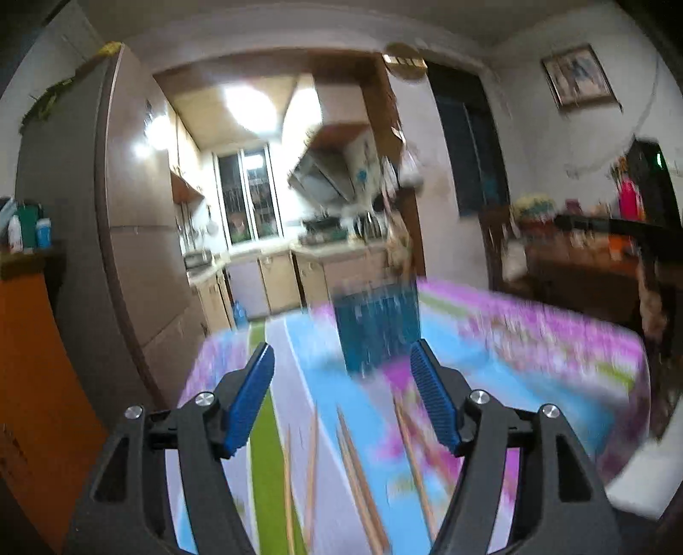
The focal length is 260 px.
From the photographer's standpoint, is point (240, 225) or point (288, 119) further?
point (240, 225)

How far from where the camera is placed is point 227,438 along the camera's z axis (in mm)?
63

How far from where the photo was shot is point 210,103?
5.740 ft

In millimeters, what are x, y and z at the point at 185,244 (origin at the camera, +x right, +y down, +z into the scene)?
(-1940, -479, 2811)

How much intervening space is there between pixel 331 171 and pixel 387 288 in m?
2.034

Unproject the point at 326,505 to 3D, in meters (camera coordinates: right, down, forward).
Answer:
(-0.017, 0.228, 0.196)

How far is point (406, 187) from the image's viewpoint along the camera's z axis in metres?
1.475

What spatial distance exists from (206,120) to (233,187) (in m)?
1.164

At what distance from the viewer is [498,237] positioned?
1745mm

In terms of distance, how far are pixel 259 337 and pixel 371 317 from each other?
0.417 metres

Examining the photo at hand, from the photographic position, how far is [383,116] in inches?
56.10

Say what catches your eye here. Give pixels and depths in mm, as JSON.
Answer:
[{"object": "big brown fridge", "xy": [141, 239], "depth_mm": 663}, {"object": "blue holder", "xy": [378, 329], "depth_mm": 399}, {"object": "table", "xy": [533, 342], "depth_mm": 384}]

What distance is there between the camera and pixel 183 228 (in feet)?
9.107

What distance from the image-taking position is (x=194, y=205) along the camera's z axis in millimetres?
2888

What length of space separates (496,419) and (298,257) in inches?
99.97

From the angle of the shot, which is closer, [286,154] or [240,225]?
[286,154]

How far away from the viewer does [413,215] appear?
1.524m

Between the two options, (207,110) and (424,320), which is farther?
(207,110)
